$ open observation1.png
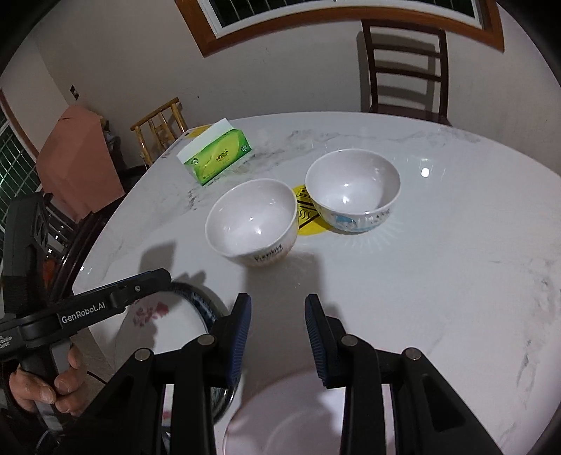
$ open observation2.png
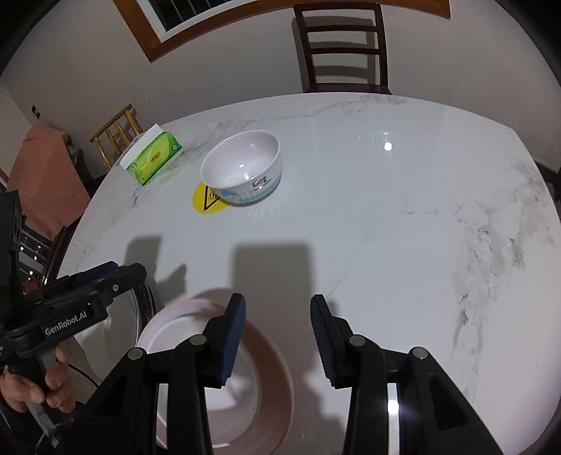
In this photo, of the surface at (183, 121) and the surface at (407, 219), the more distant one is the surface at (183, 121).
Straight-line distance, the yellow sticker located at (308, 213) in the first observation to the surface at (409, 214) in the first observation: 14.2 cm.
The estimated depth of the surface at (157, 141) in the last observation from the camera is 40.0 cm.
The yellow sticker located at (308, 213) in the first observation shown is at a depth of 29.7 cm.
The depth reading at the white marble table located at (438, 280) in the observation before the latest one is 19.0 cm.
